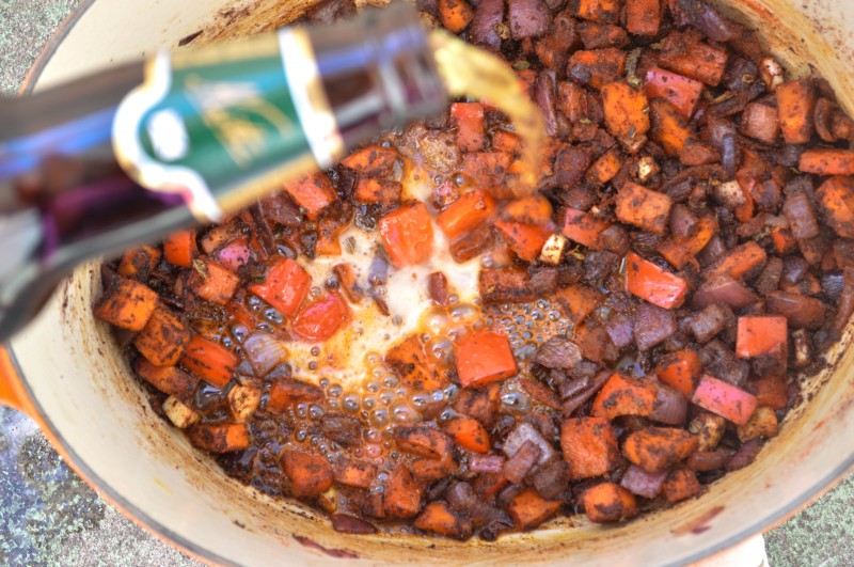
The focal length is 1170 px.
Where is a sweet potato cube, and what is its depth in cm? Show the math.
Location: (659, 447)
Opposite edges: (622, 452), (698, 442)
Size in pixels = √((698 - 622)² + (452 - 442)²) = 77 px
True size ≈ 2.4 cm
Depth = focal length × true size / size in pixels = 1170 × 2.4 / 77 = 36.5 cm
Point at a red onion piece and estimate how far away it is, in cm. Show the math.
Location: (723, 294)
Opposite edges: (694, 294), (755, 294)
Size in pixels = 755 - 694 = 61 px
True size ≈ 2.0 cm
Depth = focal length × true size / size in pixels = 1170 × 2.0 / 61 = 38.4 cm
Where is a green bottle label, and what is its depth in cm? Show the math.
Location: (226, 121)
Opposite edges: (115, 151), (325, 95)
Size in pixels = √((325 - 115)² + (151 - 95)²) = 217 px
True size ≈ 5.0 cm
Depth = focal length × true size / size in pixels = 1170 × 5.0 / 217 = 27.0 cm
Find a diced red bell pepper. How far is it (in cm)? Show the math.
Location: (653, 283)
Opposite edges: (626, 265), (683, 301)
Size in pixels = √((683 - 626)² + (301 - 265)²) = 67 px
True size ≈ 2.2 cm
Depth = focal length × true size / size in pixels = 1170 × 2.2 / 67 = 38.4 cm
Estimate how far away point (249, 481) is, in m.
0.384
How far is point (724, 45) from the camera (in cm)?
39.4
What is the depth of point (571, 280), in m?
0.393
